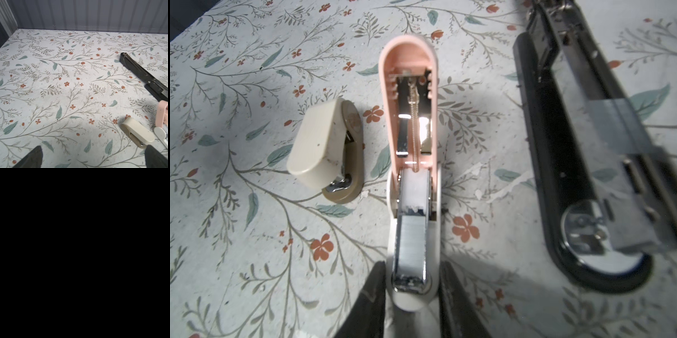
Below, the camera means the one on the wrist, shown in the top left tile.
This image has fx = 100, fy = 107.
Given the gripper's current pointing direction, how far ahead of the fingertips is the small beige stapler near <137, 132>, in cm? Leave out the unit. 8.9
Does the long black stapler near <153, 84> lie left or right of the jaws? right
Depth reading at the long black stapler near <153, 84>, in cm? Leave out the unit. 30.1
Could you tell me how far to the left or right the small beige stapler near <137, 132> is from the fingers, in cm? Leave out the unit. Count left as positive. -9.0
